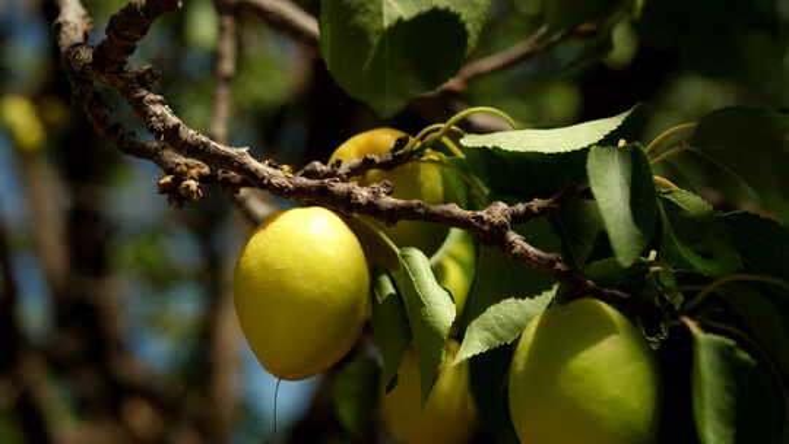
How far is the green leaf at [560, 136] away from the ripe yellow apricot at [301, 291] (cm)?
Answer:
8 cm
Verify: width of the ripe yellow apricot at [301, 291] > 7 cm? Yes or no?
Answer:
No
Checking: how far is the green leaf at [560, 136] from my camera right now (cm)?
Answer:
34 cm
